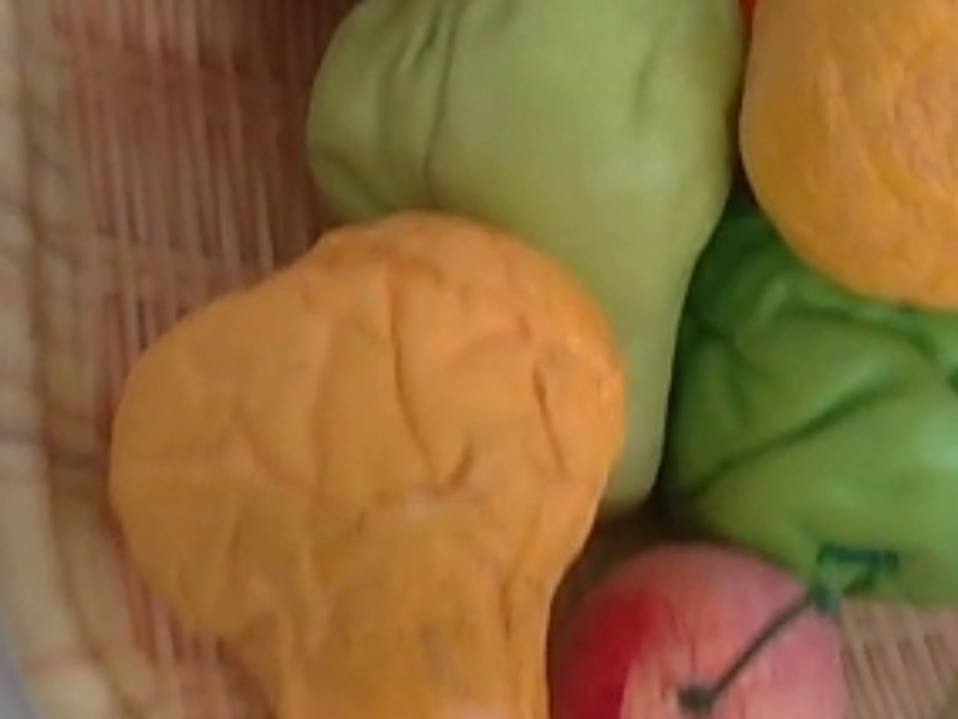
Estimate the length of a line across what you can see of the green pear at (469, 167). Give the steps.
Actual span ~ 6.2 cm
Edge pixels: (310, 127), (712, 229)
Apparent span = sqrt((712 - 310)**2 + (229 - 127)**2) = 415 px
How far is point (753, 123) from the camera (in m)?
0.174
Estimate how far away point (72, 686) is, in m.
0.172
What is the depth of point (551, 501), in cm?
15.6
